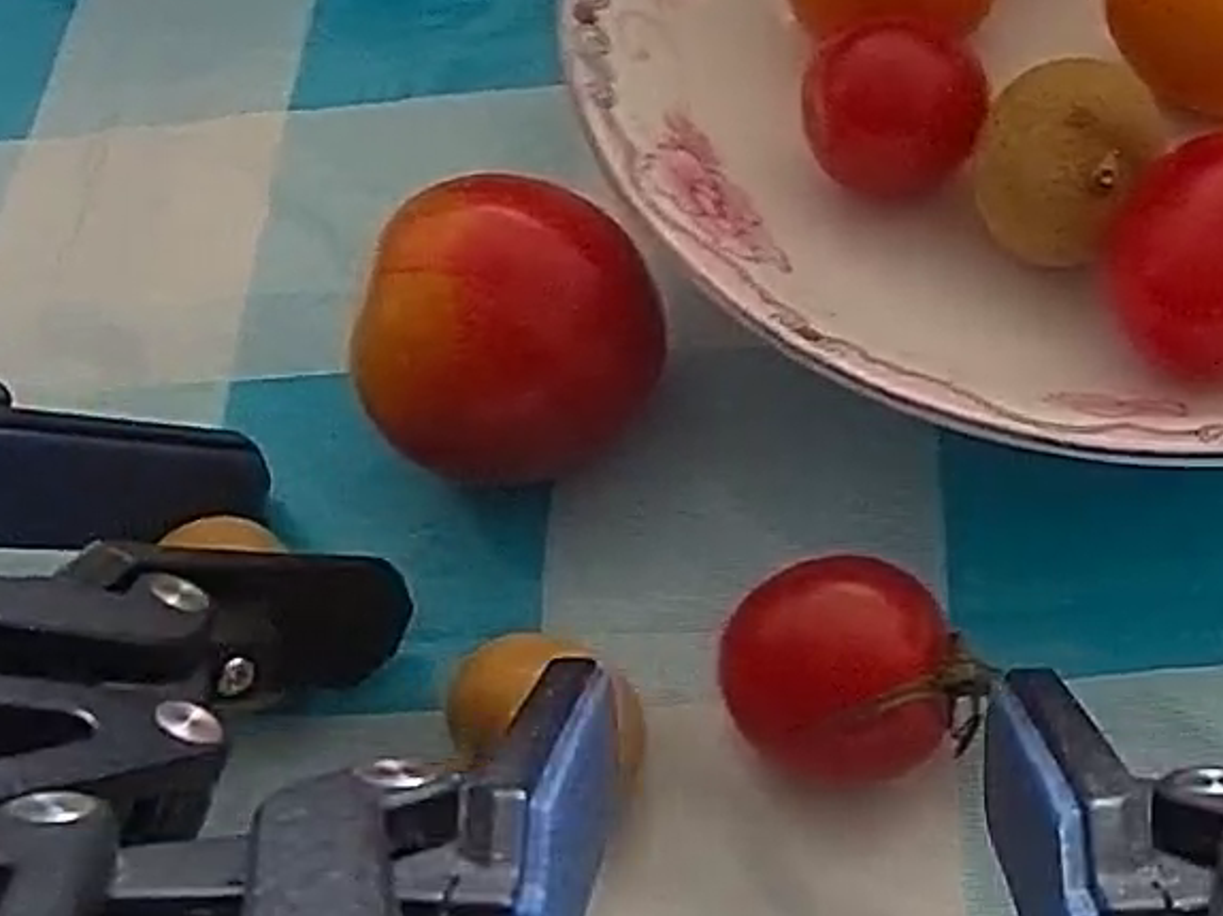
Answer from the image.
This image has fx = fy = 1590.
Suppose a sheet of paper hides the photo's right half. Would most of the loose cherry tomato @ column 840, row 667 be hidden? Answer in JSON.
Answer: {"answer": "yes"}
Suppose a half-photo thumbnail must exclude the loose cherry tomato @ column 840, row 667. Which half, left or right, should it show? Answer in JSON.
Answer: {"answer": "left"}
